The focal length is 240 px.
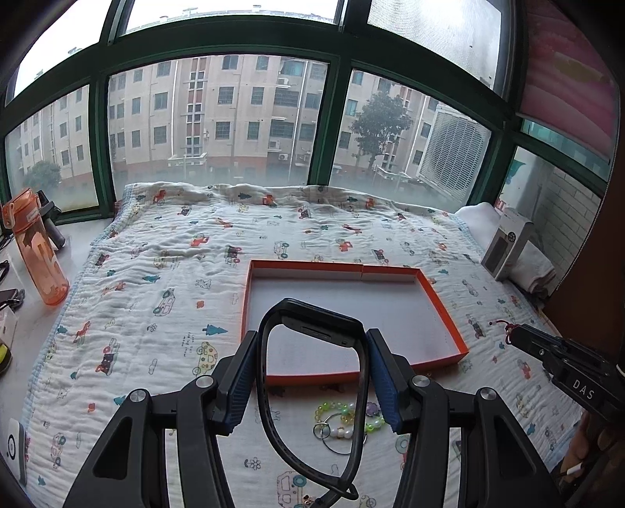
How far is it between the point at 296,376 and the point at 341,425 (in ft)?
0.244

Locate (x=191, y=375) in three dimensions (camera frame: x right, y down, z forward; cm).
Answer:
(-13.7, 11.7, 22.8)

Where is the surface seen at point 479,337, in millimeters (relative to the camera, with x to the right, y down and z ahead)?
(291, 114, 336)

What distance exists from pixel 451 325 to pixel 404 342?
8.4cm

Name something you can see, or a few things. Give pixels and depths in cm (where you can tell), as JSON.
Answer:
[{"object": "green-framed window", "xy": [219, 117]}, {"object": "printed quilt", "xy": [164, 274], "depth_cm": 34.3}]

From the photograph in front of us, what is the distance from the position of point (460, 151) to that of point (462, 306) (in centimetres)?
55.6

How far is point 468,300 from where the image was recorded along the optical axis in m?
0.411

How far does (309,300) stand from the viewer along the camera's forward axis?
1.148ft

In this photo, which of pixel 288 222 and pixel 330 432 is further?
pixel 288 222

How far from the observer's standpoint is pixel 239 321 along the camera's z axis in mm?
303

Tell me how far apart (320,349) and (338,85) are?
541 mm

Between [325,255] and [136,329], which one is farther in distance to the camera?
[325,255]

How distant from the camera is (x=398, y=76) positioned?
0.424 meters

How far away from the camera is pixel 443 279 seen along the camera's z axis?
0.451 meters

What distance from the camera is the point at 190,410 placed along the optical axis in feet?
0.189

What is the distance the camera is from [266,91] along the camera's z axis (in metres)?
0.436

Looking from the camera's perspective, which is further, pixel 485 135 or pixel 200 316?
pixel 485 135

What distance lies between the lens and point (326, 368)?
269 millimetres
